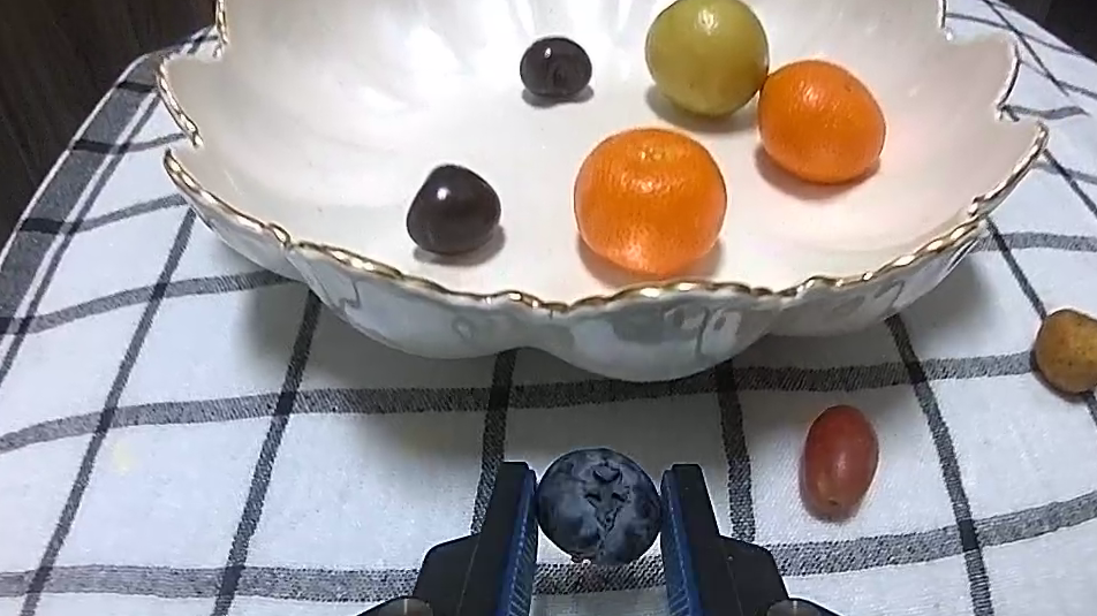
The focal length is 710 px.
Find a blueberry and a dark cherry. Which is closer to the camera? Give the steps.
Blueberry: at (596, 501), depth ≈ 11.5 cm
Dark cherry: at (455, 211), depth ≈ 20.4 cm
Compare the depths: 11.5 < 20.4
Closer: blueberry
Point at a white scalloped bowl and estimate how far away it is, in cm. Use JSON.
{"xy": [372, 70], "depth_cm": 27.8}
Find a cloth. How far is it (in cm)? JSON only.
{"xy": [148, 424], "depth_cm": 17.6}
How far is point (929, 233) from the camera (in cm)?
17.8
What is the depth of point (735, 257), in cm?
21.9
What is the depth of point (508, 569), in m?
0.087
